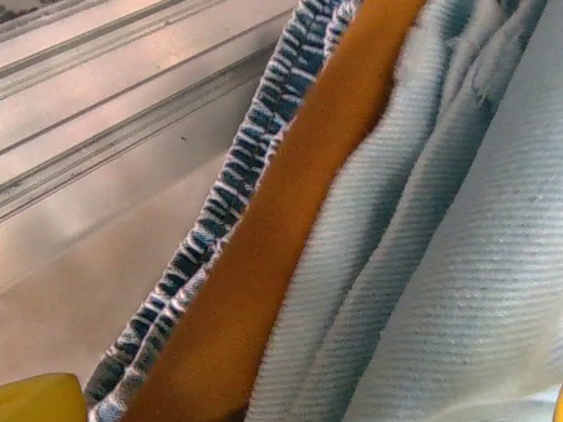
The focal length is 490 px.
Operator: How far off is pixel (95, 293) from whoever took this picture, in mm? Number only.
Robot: 165
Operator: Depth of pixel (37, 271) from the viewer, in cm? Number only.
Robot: 15.7
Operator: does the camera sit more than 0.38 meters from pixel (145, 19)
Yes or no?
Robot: no
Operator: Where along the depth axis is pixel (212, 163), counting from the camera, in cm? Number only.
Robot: 18.5
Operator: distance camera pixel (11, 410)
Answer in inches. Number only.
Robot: 3.1
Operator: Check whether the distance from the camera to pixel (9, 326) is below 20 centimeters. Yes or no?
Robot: yes
